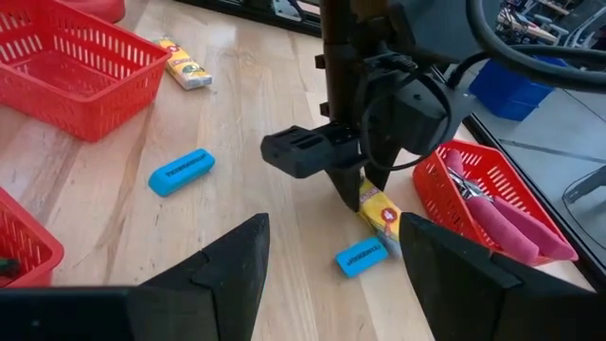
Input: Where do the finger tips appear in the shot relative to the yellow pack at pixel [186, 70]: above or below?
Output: below
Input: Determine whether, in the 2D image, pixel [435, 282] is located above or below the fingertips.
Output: below
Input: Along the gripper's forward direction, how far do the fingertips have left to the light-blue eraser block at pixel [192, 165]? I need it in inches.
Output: 6.4 inches
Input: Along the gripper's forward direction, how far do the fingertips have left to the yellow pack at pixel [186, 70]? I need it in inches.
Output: 11.2 inches
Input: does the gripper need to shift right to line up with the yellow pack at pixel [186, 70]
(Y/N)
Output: N
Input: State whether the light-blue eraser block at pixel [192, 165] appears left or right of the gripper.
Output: left
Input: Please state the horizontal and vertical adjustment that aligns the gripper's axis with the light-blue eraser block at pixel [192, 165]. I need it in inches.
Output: 4.4 inches left / 1.4 inches down
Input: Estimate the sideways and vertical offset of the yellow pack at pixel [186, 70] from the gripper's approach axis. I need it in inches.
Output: 5.9 inches left / 1.6 inches up
